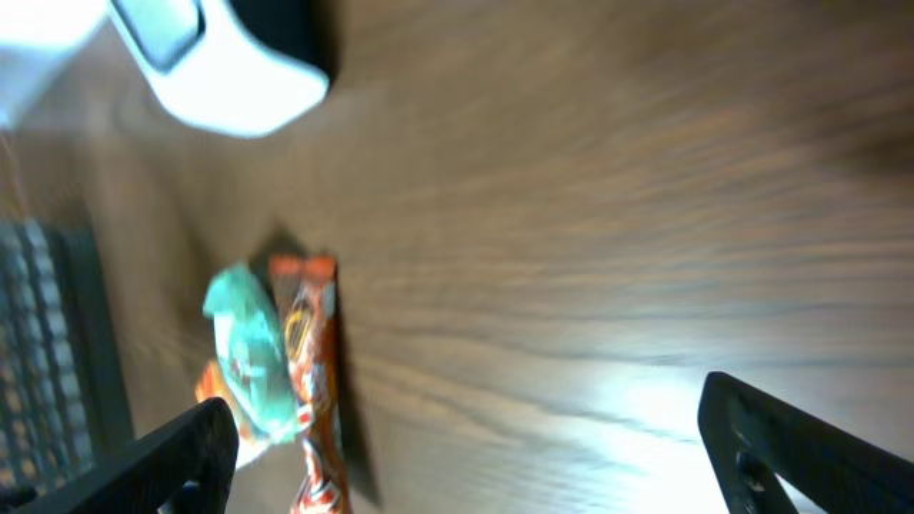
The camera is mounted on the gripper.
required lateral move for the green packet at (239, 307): left
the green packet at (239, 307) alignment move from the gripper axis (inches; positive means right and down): [-5, 3]
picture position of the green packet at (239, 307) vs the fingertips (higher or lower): higher
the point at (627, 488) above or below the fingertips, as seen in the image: below
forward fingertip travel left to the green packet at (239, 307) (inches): 7
